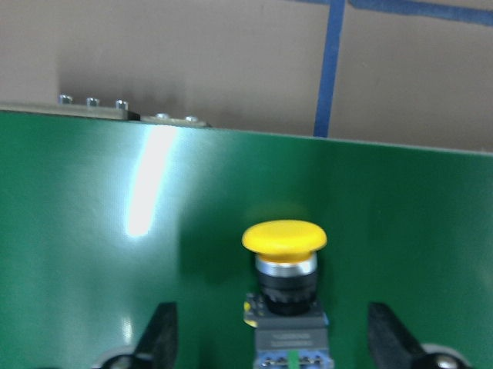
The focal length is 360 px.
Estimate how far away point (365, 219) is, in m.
0.190
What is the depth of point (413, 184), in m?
0.188
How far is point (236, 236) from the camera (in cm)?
18.9
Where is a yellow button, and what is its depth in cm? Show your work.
Location: (281, 241)
Edge pixels: (243, 241), (326, 241)
Size in pixels = 326 - 243 = 83 px
Real size ≈ 4.3 cm
Depth = focal length * real size / size in pixels = 360 * 4.3 / 83 = 18.7 cm
